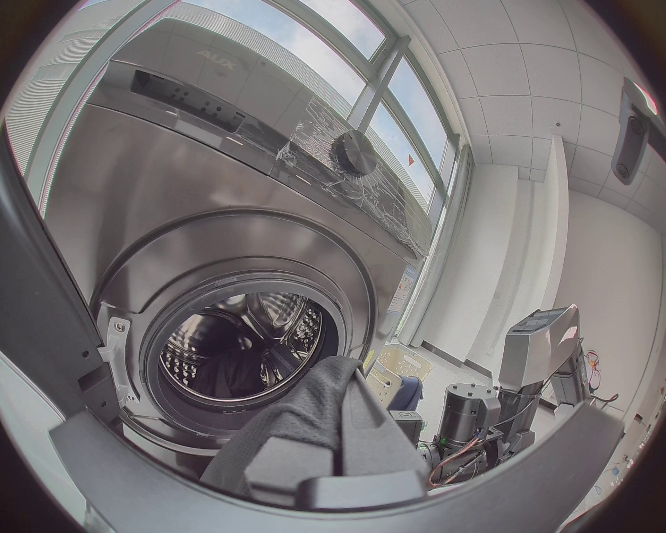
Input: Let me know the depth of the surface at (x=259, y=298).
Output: ~49.5 centimeters
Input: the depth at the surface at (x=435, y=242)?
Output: ~195.5 centimeters
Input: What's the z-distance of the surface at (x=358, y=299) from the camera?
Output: ~30.7 centimeters
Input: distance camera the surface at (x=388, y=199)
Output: ~26.6 centimeters
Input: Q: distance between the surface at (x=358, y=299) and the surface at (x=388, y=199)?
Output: ~17.3 centimeters
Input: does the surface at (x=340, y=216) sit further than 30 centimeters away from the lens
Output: No
